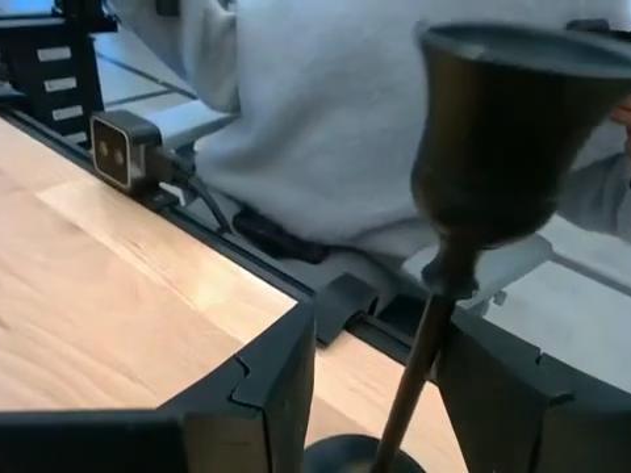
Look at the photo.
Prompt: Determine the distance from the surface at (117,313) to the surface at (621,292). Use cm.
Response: My estimate is 158.2 centimeters.

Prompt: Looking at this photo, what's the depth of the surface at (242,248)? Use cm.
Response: It's 30.5 centimeters away.

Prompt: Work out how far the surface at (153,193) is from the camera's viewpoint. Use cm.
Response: Maybe 32.7 centimeters.

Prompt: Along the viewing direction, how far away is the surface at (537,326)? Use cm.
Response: 117.4 centimeters from the camera.

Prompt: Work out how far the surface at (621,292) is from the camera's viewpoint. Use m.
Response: I'd estimate 1.354 meters.

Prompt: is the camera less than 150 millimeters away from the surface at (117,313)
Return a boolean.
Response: false

